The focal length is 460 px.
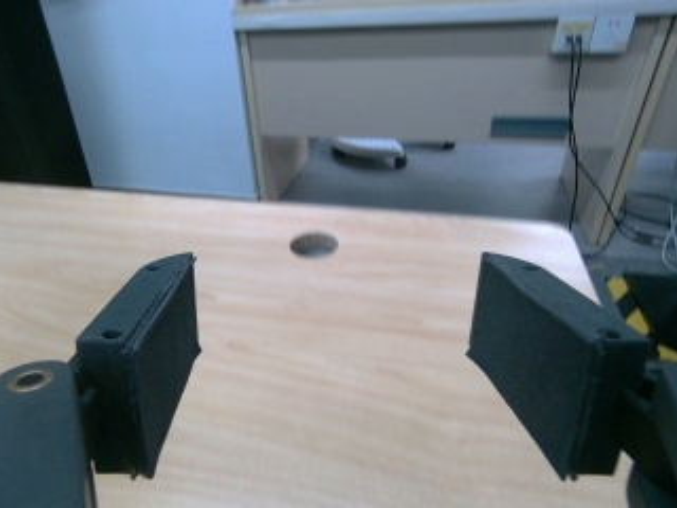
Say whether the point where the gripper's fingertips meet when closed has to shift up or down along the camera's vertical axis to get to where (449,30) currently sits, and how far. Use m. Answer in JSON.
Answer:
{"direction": "up", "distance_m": 0.622}

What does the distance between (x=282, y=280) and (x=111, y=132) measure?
160.5 cm

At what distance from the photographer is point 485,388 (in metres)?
0.31

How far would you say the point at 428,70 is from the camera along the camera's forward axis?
1.37m

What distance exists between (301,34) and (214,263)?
3.825ft

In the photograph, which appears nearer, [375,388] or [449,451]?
[449,451]

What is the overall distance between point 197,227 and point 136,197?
0.13m

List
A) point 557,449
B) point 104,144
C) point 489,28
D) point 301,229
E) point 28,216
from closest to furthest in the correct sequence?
point 557,449 → point 301,229 → point 28,216 → point 489,28 → point 104,144

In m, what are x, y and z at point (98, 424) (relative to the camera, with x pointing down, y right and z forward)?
(0.026, -0.036, 0.065)

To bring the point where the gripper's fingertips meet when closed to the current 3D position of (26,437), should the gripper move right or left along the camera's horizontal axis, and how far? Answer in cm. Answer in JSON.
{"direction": "left", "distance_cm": 3.4}

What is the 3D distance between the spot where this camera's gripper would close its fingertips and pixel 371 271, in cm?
31.4

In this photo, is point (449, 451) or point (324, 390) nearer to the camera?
point (449, 451)

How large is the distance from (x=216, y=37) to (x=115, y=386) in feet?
5.16

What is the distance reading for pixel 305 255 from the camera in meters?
0.45

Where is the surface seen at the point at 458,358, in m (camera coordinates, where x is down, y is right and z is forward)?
(0.074, 0.084, 0.335)

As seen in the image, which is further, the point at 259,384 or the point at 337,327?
the point at 337,327

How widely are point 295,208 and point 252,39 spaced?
3.655 ft

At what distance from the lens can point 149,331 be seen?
0.07 m

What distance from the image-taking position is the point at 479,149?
86.87 inches

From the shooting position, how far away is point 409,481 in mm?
258

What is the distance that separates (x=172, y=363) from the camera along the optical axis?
80mm

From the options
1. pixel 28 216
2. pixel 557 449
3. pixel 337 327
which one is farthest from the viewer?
pixel 28 216

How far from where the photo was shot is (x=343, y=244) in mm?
466

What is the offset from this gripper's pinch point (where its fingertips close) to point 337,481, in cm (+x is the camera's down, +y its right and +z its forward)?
(12.1, 0.1, 14.5)

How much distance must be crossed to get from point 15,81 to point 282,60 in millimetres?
805

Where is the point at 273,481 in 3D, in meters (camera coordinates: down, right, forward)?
(0.128, -0.037, 0.256)

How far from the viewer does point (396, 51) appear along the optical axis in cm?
135.8
